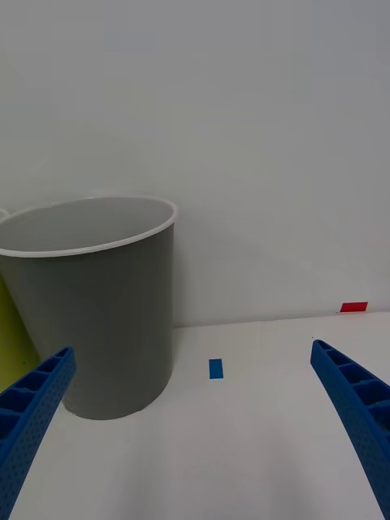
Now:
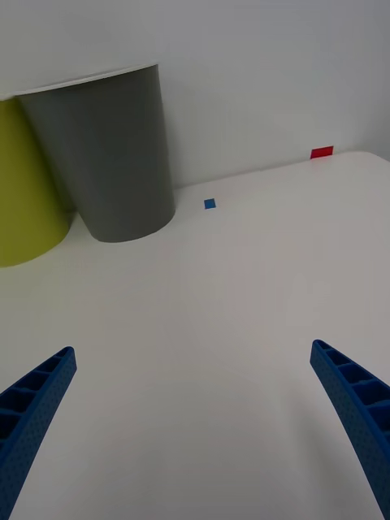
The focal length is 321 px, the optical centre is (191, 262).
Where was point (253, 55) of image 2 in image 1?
[288, 202]
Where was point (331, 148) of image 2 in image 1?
[365, 304]
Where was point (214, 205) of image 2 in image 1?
[220, 374]
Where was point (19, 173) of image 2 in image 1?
out of view
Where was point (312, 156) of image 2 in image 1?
[342, 310]
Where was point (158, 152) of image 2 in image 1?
[160, 318]
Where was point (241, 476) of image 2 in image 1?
out of view
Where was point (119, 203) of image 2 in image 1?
[98, 381]
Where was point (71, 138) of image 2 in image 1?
[43, 309]
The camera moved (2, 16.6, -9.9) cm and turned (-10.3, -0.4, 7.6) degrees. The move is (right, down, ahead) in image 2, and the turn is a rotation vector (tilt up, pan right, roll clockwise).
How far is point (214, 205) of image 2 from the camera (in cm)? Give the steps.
In image 1: (220, 374)
Lens distortion: small
Without the rotation = (220, 374) rotated by (10.3, 0.4, -7.6) degrees = (231, 308)
Disparity in y = 308 - 205 = 103 px
Pixels from centre = 308 - 262 = 46 px
Depth = (focal length · move down - pixels from centre · move ahead) / disparity = (321 · 16.6 - 46 · (-9.9)) / 103 = (5328.6 - (-455.4)) / 103 = 5784 / 103 = 56.2 cm
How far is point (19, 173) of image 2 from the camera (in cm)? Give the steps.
In image 1: out of view, so can't triangulate
Depth by eye ≈ 46.1 cm
